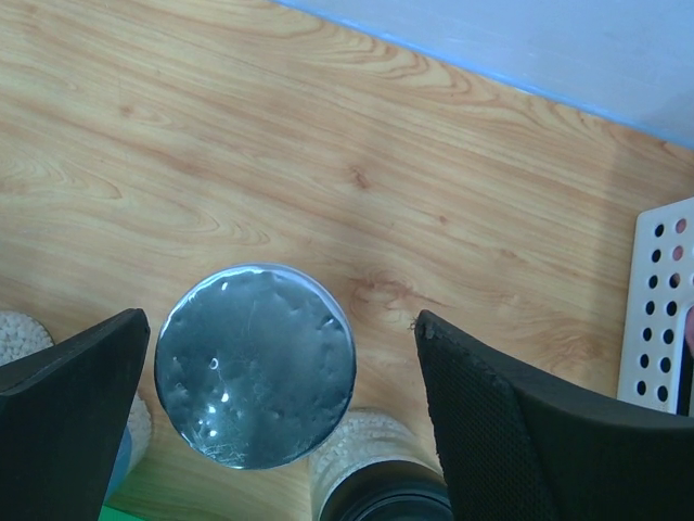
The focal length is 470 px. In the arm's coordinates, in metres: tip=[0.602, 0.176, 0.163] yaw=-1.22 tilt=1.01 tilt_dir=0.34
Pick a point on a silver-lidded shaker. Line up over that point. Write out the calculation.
Silver-lidded shaker: at (256, 364)
Where the gripper would land: (276, 318)
Error right in the picture ≈ -0.004 m
Error up in the picture ≈ -0.012 m
Picture right, in the arm's axes = (cos(yaw), sin(yaw)) = (cos(-1.22), sin(-1.22)) = (0.344, -0.939)
Picture up, in the arm's axes = (-sin(yaw), cos(yaw)) = (0.939, 0.344)
Move = error right * picture right + error up * picture up = -0.004 * (0.344, -0.939) + (-0.012) * (0.939, 0.344) = (-0.013, 0.000) m
Target = tip + move = (0.602, 0.176) + (-0.013, 0.000) = (0.589, 0.176) m
Length of the move = sqrt((-0.013)^2 + 0.000^2) = 0.013 m
Lined up to begin with (within 0.02 m)? 0.013 < 0.02, so yes
